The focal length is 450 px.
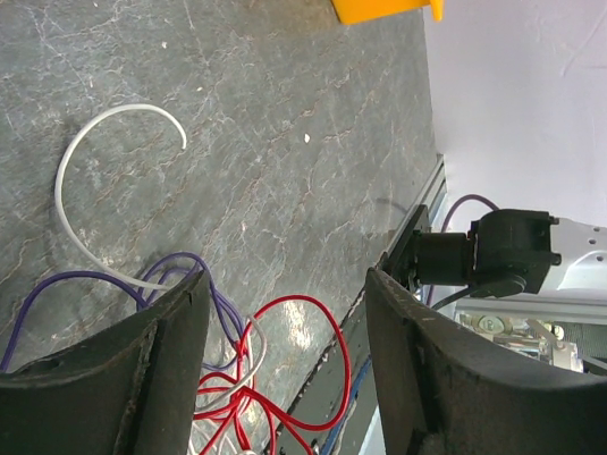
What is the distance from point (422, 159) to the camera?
64.5 cm

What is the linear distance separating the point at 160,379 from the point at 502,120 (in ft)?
2.430

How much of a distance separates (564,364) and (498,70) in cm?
50.2

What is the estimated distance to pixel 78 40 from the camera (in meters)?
0.149

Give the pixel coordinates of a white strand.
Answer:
(59, 185)

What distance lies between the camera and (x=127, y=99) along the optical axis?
16.8 cm

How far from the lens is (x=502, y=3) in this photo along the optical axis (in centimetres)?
63.8

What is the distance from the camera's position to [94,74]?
0.508 ft

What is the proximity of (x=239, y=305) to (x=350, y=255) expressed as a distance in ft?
0.530

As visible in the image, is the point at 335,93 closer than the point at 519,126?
Yes

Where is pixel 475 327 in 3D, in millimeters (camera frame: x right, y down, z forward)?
(362, 210, 941)

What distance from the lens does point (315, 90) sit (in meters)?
0.321

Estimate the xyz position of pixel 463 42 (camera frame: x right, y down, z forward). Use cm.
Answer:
(24.3, -28.1, 67.6)

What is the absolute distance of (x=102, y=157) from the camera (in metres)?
0.157

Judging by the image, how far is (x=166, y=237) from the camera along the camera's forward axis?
18.6cm

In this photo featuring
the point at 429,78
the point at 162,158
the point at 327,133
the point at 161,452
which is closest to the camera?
the point at 161,452

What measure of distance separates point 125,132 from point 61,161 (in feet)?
0.098
